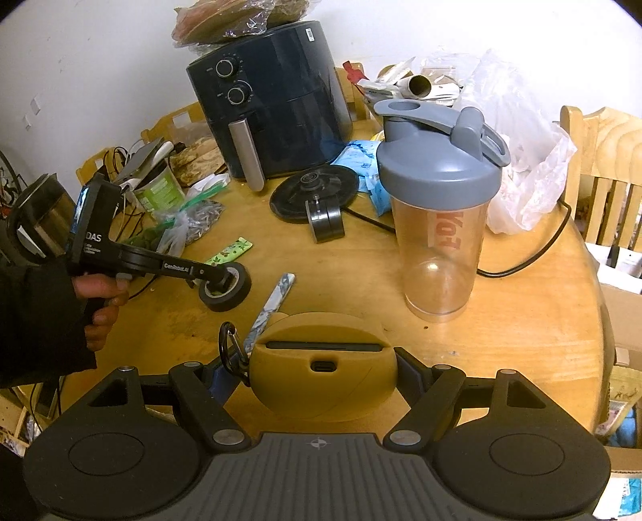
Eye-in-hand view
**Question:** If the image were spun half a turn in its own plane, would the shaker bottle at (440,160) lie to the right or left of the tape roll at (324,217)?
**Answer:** left

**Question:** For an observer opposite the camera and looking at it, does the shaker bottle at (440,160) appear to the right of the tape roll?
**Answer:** no

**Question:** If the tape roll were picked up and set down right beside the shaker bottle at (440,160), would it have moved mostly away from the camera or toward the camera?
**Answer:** toward the camera

